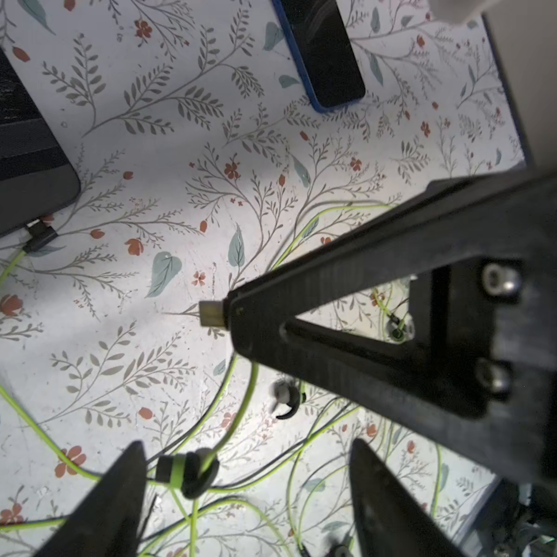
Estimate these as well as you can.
Please estimate the fingertips' distance from the plug located at (212, 315). Give it in centimeters. Tell me briefly.
Looks like 4.1 cm.
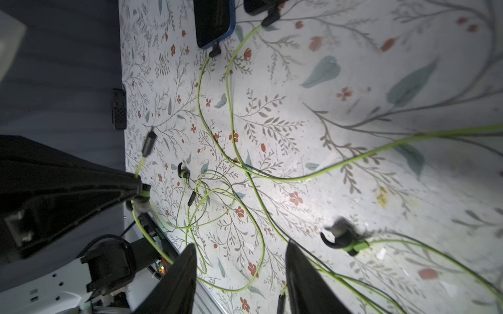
Please estimate the fingertips' distance from the earbud located at (340, 236). Give it in centimeters. Tell me briefly.
Looks like 9.7 cm.
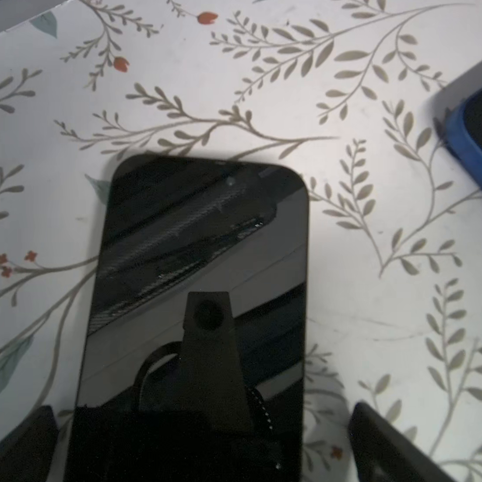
Please estimate the fingertips' distance from the black phone located at (203, 244). Give it in centimeters. Tell me briefly.
Looks like 5.5 cm.
